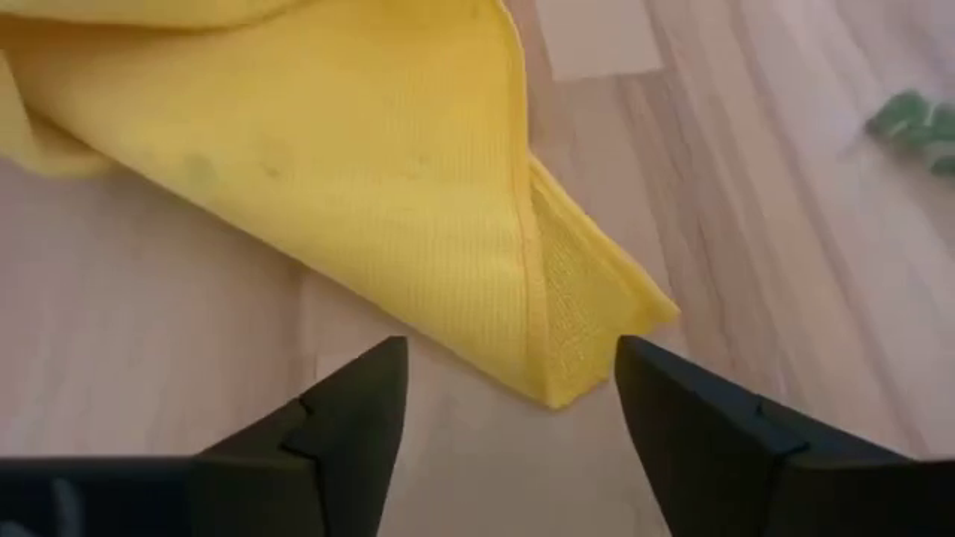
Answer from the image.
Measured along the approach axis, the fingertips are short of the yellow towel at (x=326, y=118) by 3 inches.
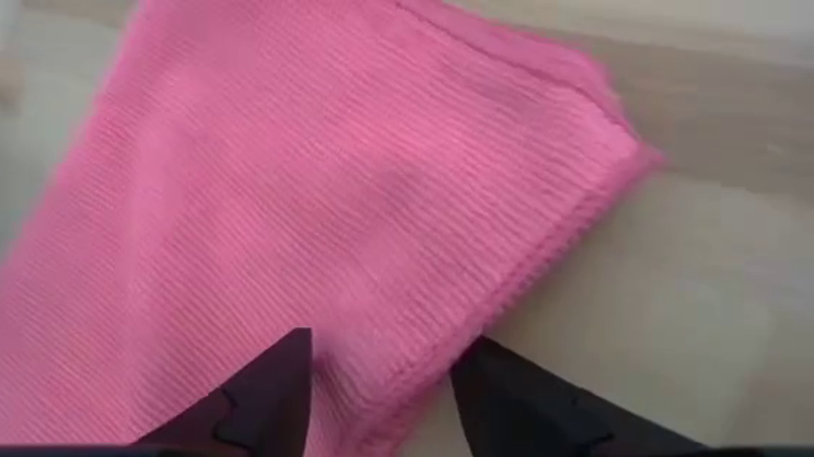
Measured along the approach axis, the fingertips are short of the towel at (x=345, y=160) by 1 inch.
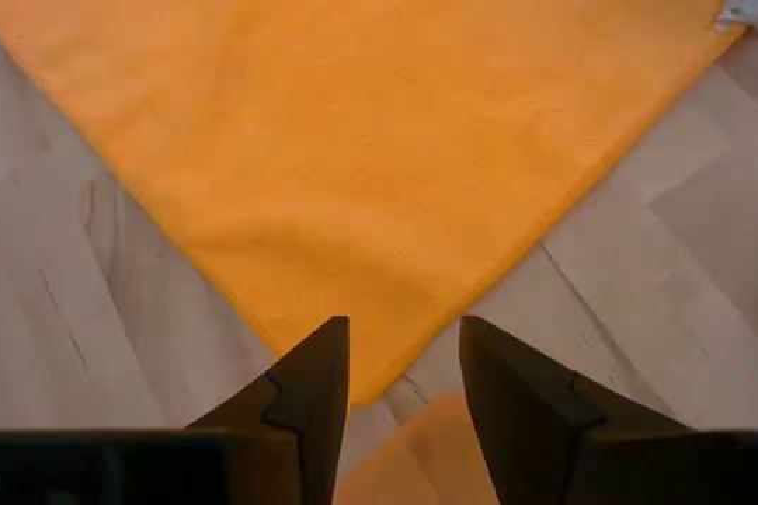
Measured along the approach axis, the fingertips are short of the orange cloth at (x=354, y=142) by 5 inches.
